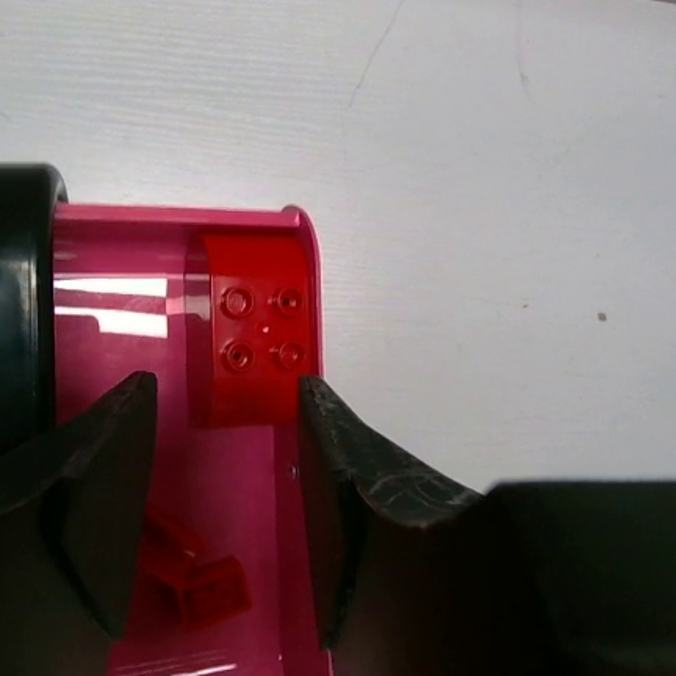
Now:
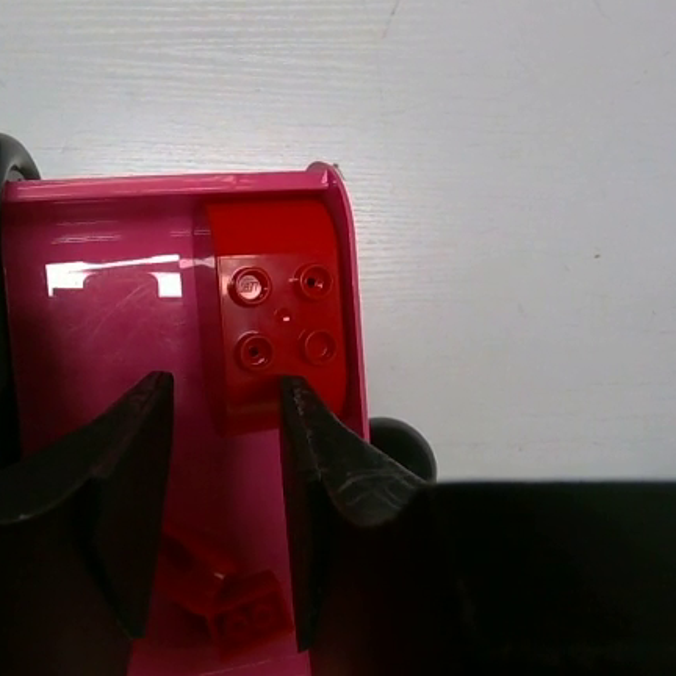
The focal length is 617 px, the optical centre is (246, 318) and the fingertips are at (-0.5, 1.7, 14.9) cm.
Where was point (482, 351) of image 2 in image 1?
[425, 384]
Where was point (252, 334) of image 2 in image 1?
[236, 341]
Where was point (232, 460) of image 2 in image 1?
[212, 451]
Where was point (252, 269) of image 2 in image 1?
[239, 288]
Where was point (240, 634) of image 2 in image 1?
[205, 609]
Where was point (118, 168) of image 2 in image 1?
[117, 200]
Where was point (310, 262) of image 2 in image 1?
[286, 285]
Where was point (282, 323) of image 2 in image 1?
[261, 333]
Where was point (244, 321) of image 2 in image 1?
[231, 330]
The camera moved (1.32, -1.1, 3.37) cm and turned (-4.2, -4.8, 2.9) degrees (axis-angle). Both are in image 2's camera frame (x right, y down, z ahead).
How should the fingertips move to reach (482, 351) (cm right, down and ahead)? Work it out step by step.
In image 1: (425, 384)
Lens distortion: small
With the camera's turn undone = (425, 384) rotated by (4.2, 4.8, -2.9) degrees = (484, 329)
Parallax in y = 329 − 351 = -22 px
Pixels from centre = 329 − 318 = 11 px
Depth = (focal length × move down − pixels from centre × move ahead) / parallax = (617 × (-1.1) − 11 × 3.37) / (-22) = (-678.7 − 37.07) / (-22) = -715.77 / (-22) = 32.5 cm
Right of the camera = (x − centre x) × depth / focal length = (482 − 246) × 32.5 / 617 = 12.4 cm
Down from the camera = (y − centre y) × depth / focal length = (351 − 318) × 32.5 / 617 = 1.7 cm
From the fingertips = (right, down, depth) − fingertips = (12.4, 1.7, 32.5) − (-0.5, 1.7, 14.9) = (12.9, 0.0, 17.6) cm
Between the fingers? no
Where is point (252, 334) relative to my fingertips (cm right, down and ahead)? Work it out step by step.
In image 1: (236, 341)
Lens distortion: small
With the camera's turn undone = (236, 341) rotated by (4.2, 4.8, -2.9) degrees = (288, 295)
Parallax in y = 295 − 334 = -39 px
Pixels from centre = 295 − 318 = -23 px
Depth = (focal length × move down − pixels from centre × move ahead) / parallax = (617 × (-1.1) − (-23) × 3.37) / (-39) = (-678.7 − (-77.51)) / (-39) = -601.19 / (-39) = 15.4 cm
Right of the camera = (x − centre x) × depth / focal length = (252 − 246) × 15.4 / 617 = 0.1 cm
Down from the camera = (y − centre y) × depth / focal length = (334 − 318) × 15.4 / 617 = 0.4 cm
From the fingertips = (right, down, depth) − fingertips = (0.1, 0.4, 15.4) − (-0.5, 1.7, 14.9) = (0.6, -1.3, 0.5) cm
Between the fingers? maybe
